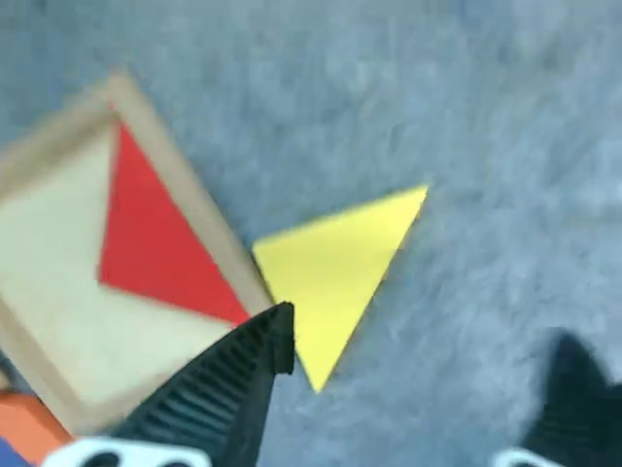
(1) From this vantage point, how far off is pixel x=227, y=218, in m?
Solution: 0.175 meters.
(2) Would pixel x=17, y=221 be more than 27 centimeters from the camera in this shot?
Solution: No.
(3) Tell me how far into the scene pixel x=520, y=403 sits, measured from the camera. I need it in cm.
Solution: 17.6 centimeters.
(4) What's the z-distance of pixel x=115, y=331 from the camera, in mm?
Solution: 196 millimeters.
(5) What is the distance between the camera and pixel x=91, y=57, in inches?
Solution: 6.6 inches.
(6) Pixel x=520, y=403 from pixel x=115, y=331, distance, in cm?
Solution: 17.4 centimeters.
